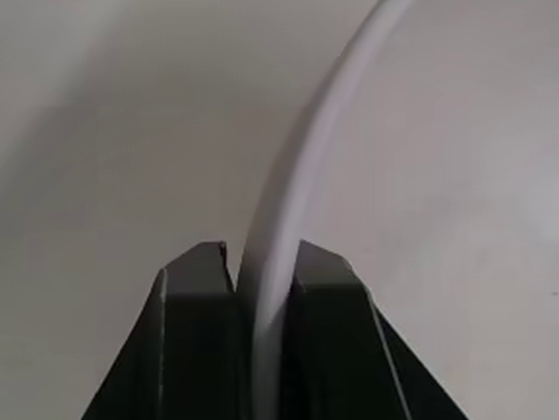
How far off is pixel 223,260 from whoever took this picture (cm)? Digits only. 7.9
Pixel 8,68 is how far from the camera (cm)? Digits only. 16.2
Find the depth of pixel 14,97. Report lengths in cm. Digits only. 16.1
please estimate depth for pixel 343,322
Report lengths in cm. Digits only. 7.2
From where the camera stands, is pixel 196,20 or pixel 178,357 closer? pixel 178,357
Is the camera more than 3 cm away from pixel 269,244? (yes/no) Yes
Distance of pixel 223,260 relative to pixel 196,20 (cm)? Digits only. 11.2
